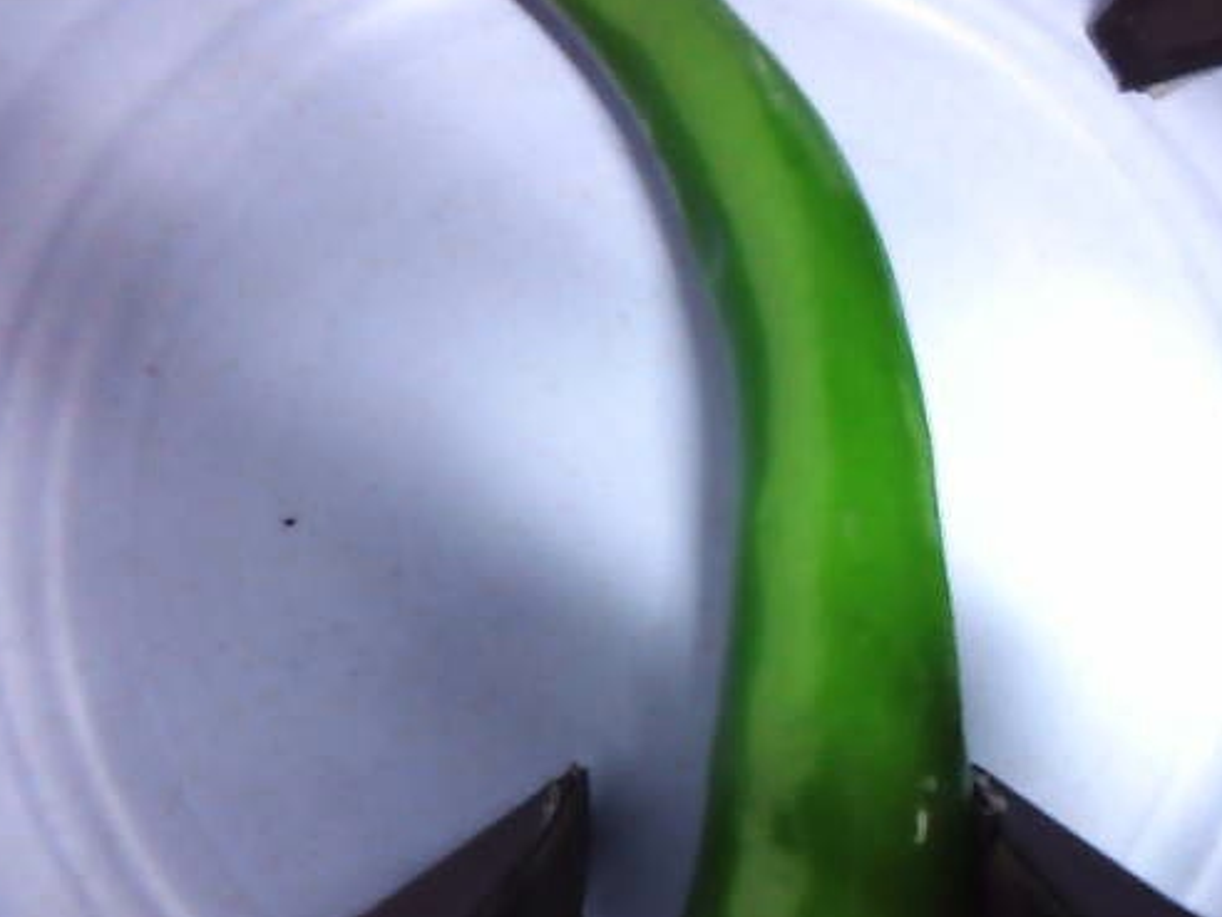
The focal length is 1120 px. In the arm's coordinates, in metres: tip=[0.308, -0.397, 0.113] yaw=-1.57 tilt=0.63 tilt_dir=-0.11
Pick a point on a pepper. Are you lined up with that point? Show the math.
Pepper: at (833, 677)
Going straight down, the gripper lands at: (772, 806)
Gap right in the picture ≈ 0.005 m
Gap up in the picture ≈ 0.012 m
Picture right, in the arm's axes = (cos(yaw), sin(yaw)) = (cos(-1.57), sin(-1.57)) = (0.001, -1.000)
Picture up, in the arm's axes = (-sin(yaw), cos(yaw)) = (1.000, 0.001)
Move = gap right × picture right + gap up × picture up = 0.005 × (0.001, -1.000) + 0.012 × (1.000, 0.001) = (0.012, -0.005) m
Target = tip + move = (0.308, -0.397) + (0.012, -0.005) = (0.320, -0.402) m
Distance to move = √(0.012² + (-0.005)²) = 0.013 m
Lined up (within 0.02 m)? 0.013 < 0.02, so yes
